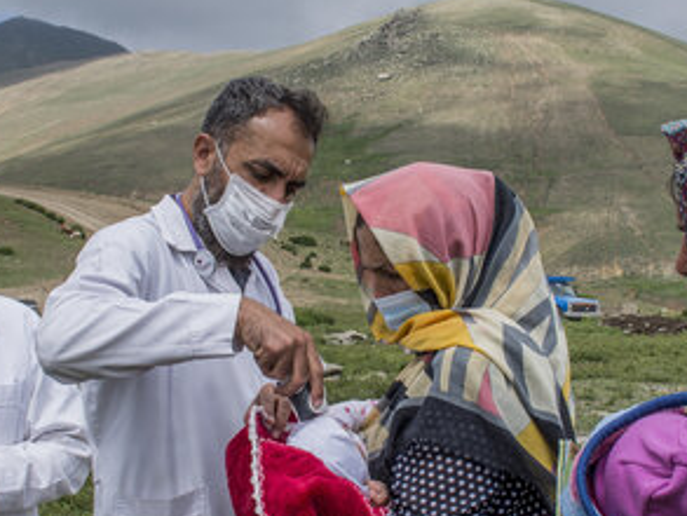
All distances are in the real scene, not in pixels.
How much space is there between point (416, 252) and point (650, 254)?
49.3 meters

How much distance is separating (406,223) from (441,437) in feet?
1.71

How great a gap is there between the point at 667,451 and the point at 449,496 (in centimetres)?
65

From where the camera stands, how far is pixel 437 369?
2085mm

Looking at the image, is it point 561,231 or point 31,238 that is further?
point 561,231

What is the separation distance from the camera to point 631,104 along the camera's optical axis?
258 ft

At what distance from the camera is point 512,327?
2.20m

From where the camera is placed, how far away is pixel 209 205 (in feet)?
9.20

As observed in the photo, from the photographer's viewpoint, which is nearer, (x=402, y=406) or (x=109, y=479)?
(x=402, y=406)

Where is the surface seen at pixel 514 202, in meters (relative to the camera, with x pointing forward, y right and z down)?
(2.39, 0.44, -0.14)

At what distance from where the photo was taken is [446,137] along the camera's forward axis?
74189mm

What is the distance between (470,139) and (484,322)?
72.8m

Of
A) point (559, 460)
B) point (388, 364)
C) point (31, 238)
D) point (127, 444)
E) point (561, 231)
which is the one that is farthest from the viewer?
point (561, 231)

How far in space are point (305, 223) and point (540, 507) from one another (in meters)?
55.5

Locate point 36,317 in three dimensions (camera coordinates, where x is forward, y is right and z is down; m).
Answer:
(3.37, -1.14, 0.22)

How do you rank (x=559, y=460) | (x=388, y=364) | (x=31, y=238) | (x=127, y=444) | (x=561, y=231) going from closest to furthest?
1. (x=559, y=460)
2. (x=127, y=444)
3. (x=388, y=364)
4. (x=31, y=238)
5. (x=561, y=231)

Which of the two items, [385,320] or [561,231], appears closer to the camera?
[385,320]

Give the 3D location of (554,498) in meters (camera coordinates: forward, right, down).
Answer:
(2.13, 0.49, 0.56)

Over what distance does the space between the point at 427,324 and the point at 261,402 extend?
0.48 m

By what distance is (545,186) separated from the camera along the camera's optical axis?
214 ft

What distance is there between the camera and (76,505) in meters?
8.34

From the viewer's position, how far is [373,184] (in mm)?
2378

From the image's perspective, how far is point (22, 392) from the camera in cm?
315
